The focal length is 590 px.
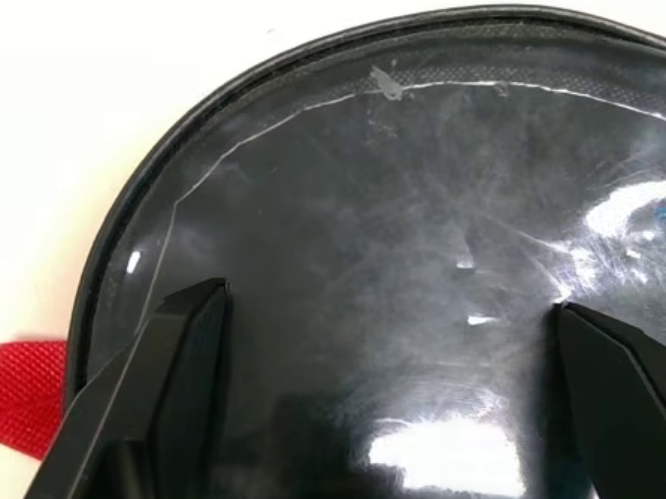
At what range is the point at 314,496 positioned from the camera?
0.12m

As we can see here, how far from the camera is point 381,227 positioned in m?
0.13

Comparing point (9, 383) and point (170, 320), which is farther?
point (9, 383)

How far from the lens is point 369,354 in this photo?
0.13 meters

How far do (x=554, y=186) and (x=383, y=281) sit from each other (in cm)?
4.6

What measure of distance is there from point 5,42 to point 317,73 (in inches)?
3.56

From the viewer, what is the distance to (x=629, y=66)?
138 millimetres

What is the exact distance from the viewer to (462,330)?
128 millimetres

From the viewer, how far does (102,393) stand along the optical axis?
0.08m

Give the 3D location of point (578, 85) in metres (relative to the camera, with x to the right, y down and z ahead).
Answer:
(0.058, -0.038, 0.140)

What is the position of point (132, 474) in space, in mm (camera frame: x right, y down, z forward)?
(-27, 30, 77)

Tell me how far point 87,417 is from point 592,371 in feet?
0.28

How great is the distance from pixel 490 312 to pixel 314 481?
0.05m

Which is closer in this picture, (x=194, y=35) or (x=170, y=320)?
(x=170, y=320)

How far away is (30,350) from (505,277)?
0.372 feet

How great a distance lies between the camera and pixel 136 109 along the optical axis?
0.16 metres

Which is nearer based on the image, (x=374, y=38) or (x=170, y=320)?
(x=170, y=320)

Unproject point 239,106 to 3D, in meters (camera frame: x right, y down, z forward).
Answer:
(-0.022, -0.033, 0.139)

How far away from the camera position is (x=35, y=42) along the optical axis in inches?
6.48

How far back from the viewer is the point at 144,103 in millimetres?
160
